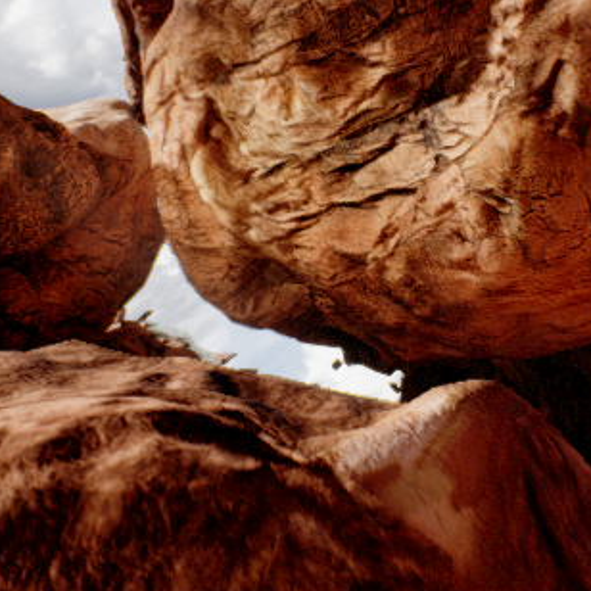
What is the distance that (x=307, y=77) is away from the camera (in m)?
21.8

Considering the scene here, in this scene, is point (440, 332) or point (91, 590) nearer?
point (91, 590)

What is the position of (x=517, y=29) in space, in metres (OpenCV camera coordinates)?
(7.09, -8.52, 18.38)

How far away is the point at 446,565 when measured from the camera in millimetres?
4203

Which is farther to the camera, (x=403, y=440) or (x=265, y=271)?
(x=265, y=271)

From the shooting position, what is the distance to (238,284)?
26.3m

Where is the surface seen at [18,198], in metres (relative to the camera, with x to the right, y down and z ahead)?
(-15.58, -5.68, 35.32)

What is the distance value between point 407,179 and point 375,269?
338cm

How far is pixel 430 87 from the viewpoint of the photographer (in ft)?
67.0

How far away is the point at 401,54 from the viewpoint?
66.6 feet

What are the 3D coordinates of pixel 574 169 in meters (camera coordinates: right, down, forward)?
(8.60, -3.91, 18.05)

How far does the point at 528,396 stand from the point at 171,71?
27.5m

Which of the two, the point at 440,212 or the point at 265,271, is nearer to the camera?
the point at 440,212

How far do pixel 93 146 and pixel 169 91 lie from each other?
17886mm

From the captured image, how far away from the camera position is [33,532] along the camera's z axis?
3764 mm

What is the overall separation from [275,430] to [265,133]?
19.2 m

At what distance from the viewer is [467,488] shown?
483cm

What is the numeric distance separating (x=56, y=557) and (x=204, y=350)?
60.9 meters

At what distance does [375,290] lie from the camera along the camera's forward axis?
72.5ft

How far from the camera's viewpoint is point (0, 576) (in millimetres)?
3593

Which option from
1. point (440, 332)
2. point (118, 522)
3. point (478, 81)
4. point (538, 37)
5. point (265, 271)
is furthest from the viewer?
point (265, 271)

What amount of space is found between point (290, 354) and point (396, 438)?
168 ft

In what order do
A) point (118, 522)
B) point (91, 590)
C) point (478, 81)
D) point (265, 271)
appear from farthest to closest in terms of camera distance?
point (265, 271)
point (478, 81)
point (118, 522)
point (91, 590)
